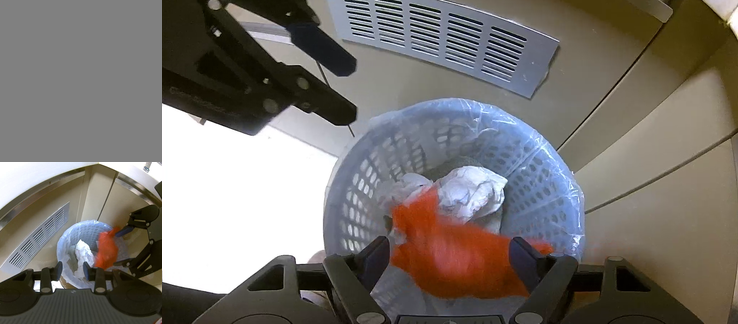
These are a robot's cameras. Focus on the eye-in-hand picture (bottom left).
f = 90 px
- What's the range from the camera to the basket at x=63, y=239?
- 29.1 cm.
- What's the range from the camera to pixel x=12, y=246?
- 13.6 cm.
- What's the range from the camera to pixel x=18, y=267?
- 18.4 cm.
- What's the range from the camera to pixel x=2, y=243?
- 10.8 cm.
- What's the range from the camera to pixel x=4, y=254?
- 12.3 cm.
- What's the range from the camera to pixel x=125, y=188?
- 19.9 cm.
